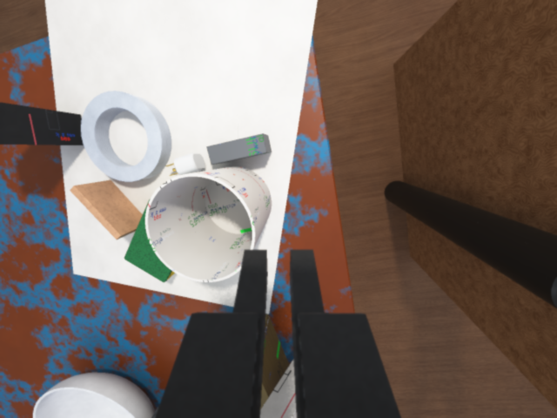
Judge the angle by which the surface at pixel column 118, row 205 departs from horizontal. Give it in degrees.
90°

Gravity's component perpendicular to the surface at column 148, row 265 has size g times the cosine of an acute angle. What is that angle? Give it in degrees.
0°

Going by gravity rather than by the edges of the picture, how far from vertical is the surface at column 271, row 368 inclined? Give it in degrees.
0°

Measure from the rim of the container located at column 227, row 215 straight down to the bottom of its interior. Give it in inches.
4.8 inches

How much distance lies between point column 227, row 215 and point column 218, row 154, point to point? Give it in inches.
3.8 inches

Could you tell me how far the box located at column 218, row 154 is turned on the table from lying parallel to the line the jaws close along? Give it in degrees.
12°

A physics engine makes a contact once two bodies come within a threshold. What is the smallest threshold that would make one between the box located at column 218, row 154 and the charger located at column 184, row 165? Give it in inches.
0.9 inches

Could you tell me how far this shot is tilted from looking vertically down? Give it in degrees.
16°

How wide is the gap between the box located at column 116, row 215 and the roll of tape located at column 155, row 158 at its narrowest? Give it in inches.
0.7 inches

